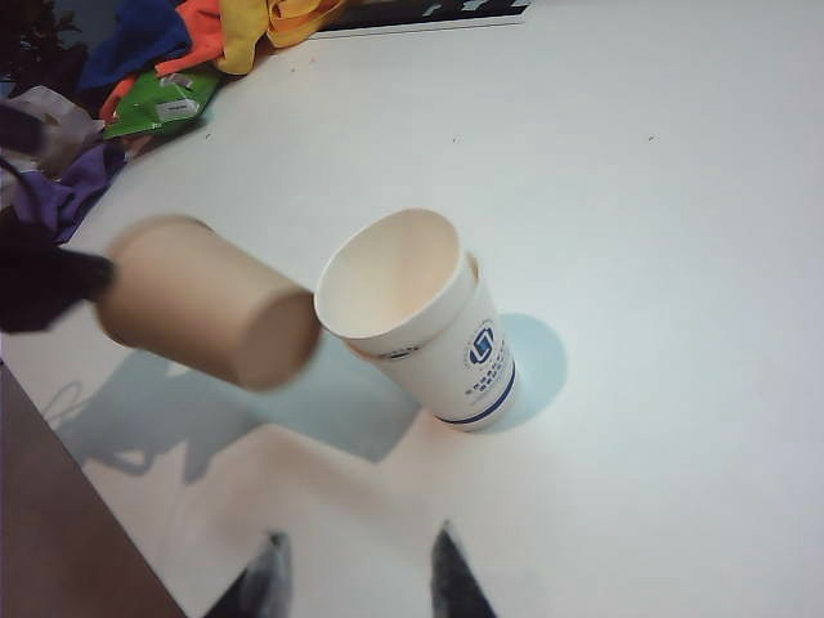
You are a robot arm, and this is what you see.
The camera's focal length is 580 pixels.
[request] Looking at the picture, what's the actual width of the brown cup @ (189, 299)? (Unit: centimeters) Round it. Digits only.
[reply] 6
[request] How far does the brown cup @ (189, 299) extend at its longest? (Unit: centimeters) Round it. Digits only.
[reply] 10
